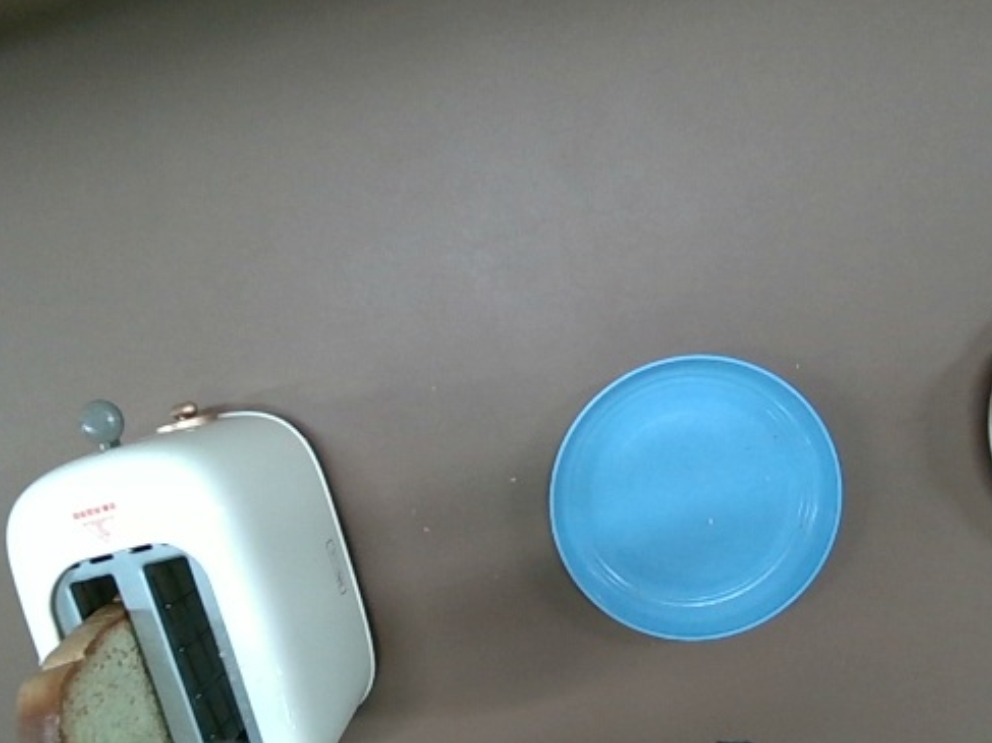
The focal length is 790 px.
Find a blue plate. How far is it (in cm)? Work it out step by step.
Position in the image: (697, 471)
Edge pixels: (550, 497), (840, 497)
Apparent size = 840 - 550 = 290 px
Physical size ≈ 19.8 cm
Distance from the camera = focal length · physical size / apparent size = 790 · 19.8 / 290 = 53.9 cm
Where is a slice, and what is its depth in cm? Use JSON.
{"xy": [94, 735], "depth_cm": 37.4}
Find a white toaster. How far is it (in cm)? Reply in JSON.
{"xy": [204, 524], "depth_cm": 40.8}
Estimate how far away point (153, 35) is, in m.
0.52
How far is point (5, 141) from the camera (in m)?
0.53
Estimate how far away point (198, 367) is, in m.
0.56
